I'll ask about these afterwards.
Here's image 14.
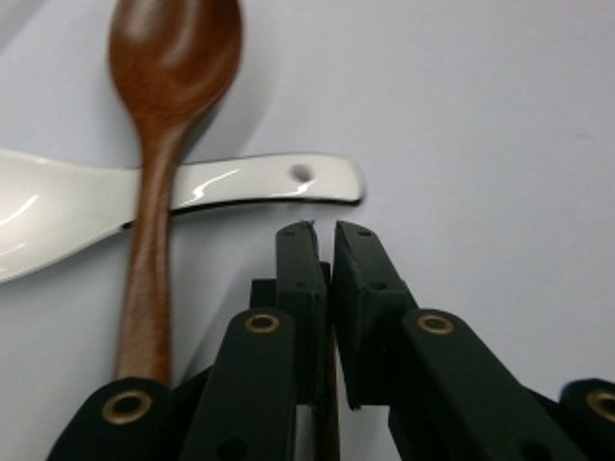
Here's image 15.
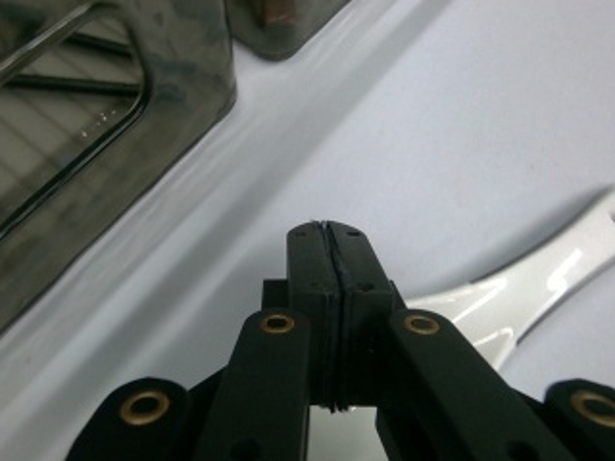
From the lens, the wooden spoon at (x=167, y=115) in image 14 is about 4 inches away.
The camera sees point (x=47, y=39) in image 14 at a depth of 6 inches.
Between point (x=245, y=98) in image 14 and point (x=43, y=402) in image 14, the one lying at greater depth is point (x=245, y=98) in image 14.
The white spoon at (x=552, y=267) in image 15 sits 5 inches from the camera.
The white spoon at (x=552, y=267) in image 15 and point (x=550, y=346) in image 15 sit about 1 inch from each other.
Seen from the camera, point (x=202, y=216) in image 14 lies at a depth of 5 inches.
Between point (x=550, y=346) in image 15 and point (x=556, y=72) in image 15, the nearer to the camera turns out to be point (x=550, y=346) in image 15.
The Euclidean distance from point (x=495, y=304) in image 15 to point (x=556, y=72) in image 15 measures 4 inches.
